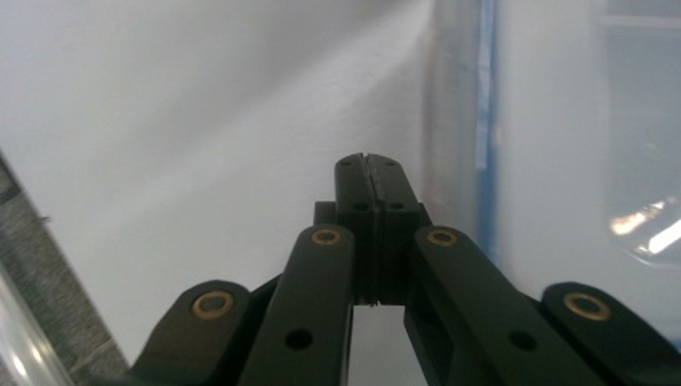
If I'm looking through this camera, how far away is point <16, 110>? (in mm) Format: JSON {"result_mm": 140}
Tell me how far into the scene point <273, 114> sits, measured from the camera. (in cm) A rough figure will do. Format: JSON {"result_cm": 14}
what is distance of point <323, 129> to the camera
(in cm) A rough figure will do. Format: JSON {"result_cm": 14}
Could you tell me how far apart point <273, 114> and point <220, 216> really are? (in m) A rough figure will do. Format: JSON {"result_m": 0.04}
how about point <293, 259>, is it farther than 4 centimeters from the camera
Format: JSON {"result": true}
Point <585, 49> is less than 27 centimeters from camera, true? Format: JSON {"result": true}
